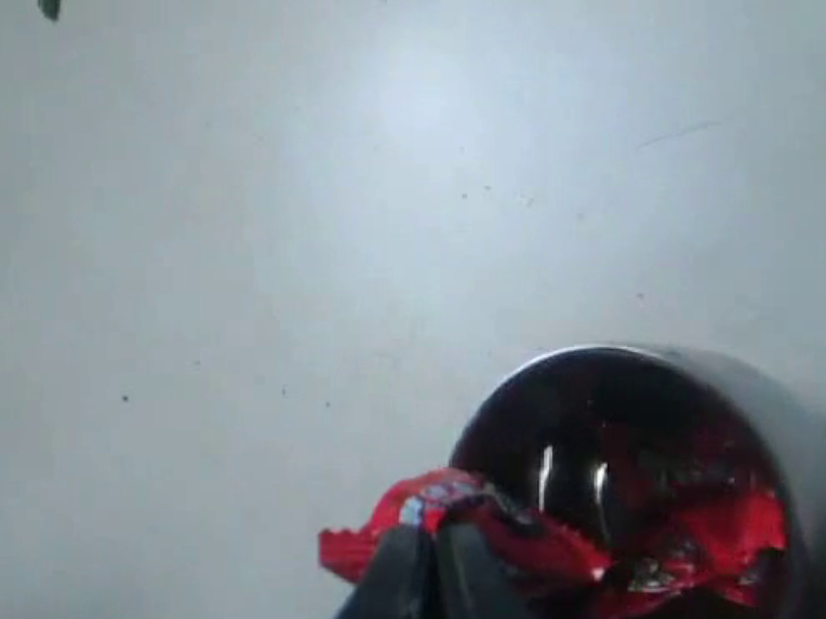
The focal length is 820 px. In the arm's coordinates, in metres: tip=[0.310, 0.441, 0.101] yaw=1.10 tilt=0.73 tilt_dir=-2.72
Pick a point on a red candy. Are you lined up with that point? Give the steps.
Red candy: pixel (409, 516)
Spot straight below the gripper: (632, 531)
Offset right in the image ~ -0.003 m
Offset up in the image ~ 0.010 m
Image right, in the arm's axes = (cos(yaw), sin(yaw)) = (cos(1.10), sin(1.10)) = (0.454, 0.891)
Image up, in the arm's axes = (-sin(yaw), cos(yaw)) = (-0.891, 0.454)
Move = offset right * image right + offset up * image up = -0.003 * (0.454, 0.891) + 0.010 * (-0.891, 0.454) = (-0.010, 0.002) m
Goal = tip + move = (0.310, 0.441) + (-0.010, 0.002) = (0.300, 0.443) m
Distance to move = sqrt((-0.010)**2 + 0.002**2) = 0.010 m
Lined up (within 0.02 m)? 0.010 < 0.02, so yes
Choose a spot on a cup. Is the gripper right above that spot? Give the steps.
Cup: pixel (800, 437)
Spot straight below the gripper: (632, 531)
Offset right in the image ~ 0.039 m
Offset up in the image ~ 0.022 m
Image right, in the arm's axes = (cos(yaw), sin(yaw)) = (cos(1.10), sin(1.10)) = (0.454, 0.891)
Image up, in the arm's axes = (-sin(yaw), cos(yaw)) = (-0.891, 0.454)
Move = offset right * image right + offset up * image up = 0.039 * (0.454, 0.891) + 0.022 * (-0.891, 0.454) = (-0.002, 0.045) m
Goal = tip + move = (0.310, 0.441) + (-0.002, 0.045) = (0.308, 0.486) m
Distance to move = sqrt((-0.002)**2 + 0.045**2) = 0.045 m
Lined up (within 0.02 m)? 0.045 >= 0.02, so no
